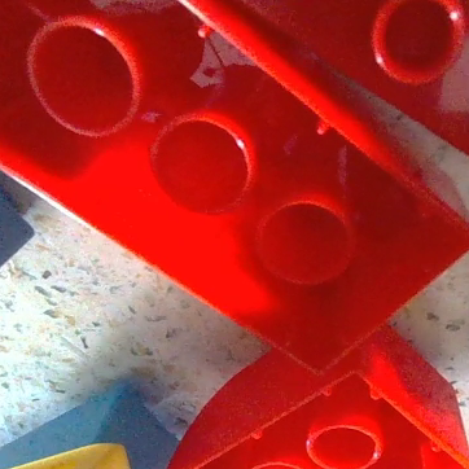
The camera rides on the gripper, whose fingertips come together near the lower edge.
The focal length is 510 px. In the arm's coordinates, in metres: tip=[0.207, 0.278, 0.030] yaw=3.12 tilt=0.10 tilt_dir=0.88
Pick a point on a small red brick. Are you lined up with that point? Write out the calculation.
Small red brick: pixel (323, 463)
Spot straight below the gripper: (312, 468)
Gap right in the image ≈ 0.002 m
Gap up in the image ≈ 0.004 m
Image right, in the arm's axes = (cos(yaw), sin(yaw)) = (cos(3.12), sin(3.12)) = (-1.000, 0.022)
Image up, in the arm's axes = (-sin(yaw), cos(yaw)) = (-0.022, -1.000)
Move = gap right · image right + gap up · image up = 0.002 · (-1.000, 0.022) + 0.004 · (-0.022, -1.000) = (-0.002, -0.004) m
Target = tip + move = (0.207, 0.278) + (-0.002, -0.004) = (0.205, 0.274) m
Distance to move = √((-0.002)² + (-0.004)²) = 0.004 m
Lined up (within 0.02 m)? 0.004 < 0.02, so yes
